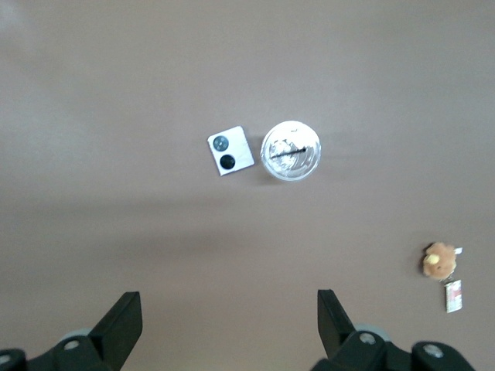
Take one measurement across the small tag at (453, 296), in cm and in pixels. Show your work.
Physical size ≈ 7.0 cm
Edges: (453, 281), (454, 311)
Size in the image = √((454 − 453)² + (311 − 281)²) = 30 px
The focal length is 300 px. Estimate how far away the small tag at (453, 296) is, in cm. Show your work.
Distance from the camera = focal length × physical size ÷ size in the image = 300 × 7.0 ÷ 30 = 70.0 cm
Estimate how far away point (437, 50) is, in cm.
61.1
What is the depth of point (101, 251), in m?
0.648
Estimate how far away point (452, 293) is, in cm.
66.8
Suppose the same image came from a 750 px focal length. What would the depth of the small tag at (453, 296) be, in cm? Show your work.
Distance from the camera = focal length × physical size ÷ size in the image = 750 × 7.0 ÷ 30 = 175.0 cm
